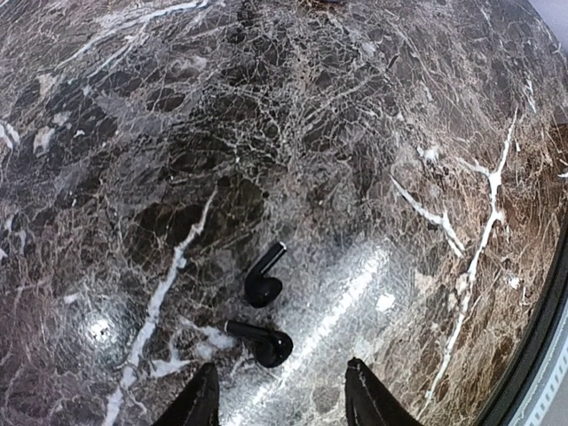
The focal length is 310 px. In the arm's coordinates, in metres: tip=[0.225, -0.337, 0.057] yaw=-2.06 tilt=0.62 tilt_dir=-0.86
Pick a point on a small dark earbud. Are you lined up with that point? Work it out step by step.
Small dark earbud: at (261, 290)
Going straight down, the gripper lands at: (264, 350)
Gap right in the image ≈ -0.002 m
Gap up in the image ≈ 0.026 m
Image right, in the arm's axes = (cos(yaw), sin(yaw)) = (cos(-2.06), sin(-2.06)) = (-0.470, -0.883)
Image up, in the arm's axes = (-sin(yaw), cos(yaw)) = (0.883, -0.470)
Move = gap right · image right + gap up · image up = -0.002 · (-0.470, -0.883) + 0.026 · (0.883, -0.470) = (0.024, -0.010) m
New position = tip + move = (0.225, -0.337) + (0.024, -0.010) = (0.249, -0.347) m
Length of the move = √(0.024² + (-0.010)²) = 0.026 m
Lined up (within 0.02 m)? 0.026 ≥ 0.02, so no
